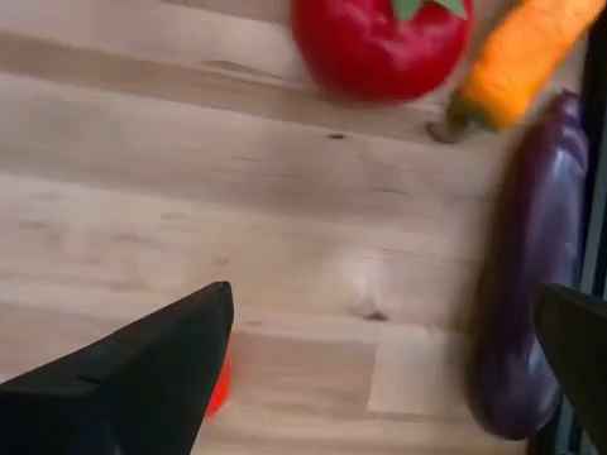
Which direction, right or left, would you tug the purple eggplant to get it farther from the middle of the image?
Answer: right
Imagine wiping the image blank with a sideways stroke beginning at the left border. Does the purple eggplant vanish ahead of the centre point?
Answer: no
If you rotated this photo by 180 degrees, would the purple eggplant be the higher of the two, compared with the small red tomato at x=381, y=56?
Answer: yes
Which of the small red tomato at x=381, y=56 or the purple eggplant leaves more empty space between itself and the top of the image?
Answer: the purple eggplant
